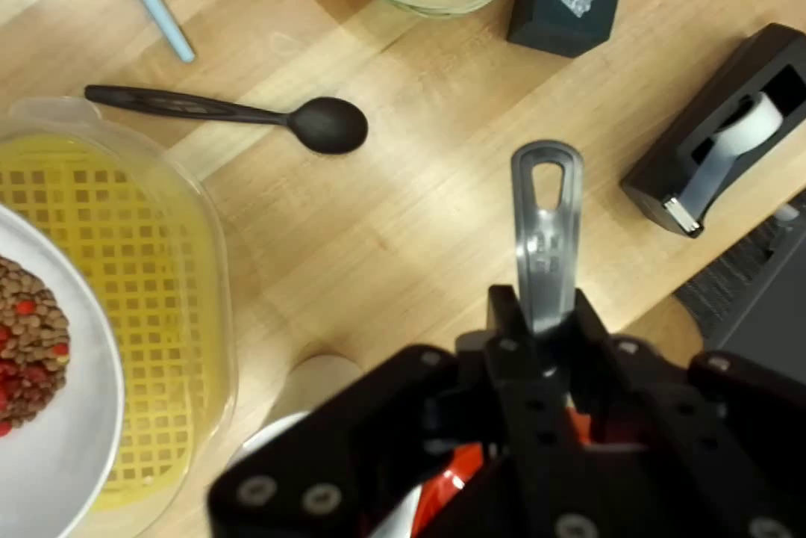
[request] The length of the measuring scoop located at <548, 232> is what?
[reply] 5.2 centimetres
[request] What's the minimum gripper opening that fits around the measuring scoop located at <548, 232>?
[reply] 1.7 centimetres
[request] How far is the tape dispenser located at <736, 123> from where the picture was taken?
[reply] 34.3 centimetres
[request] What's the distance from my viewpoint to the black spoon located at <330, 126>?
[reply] 33.2 centimetres
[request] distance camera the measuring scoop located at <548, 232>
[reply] 14.7 centimetres
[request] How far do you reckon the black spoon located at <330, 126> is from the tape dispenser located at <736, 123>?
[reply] 25.2 centimetres
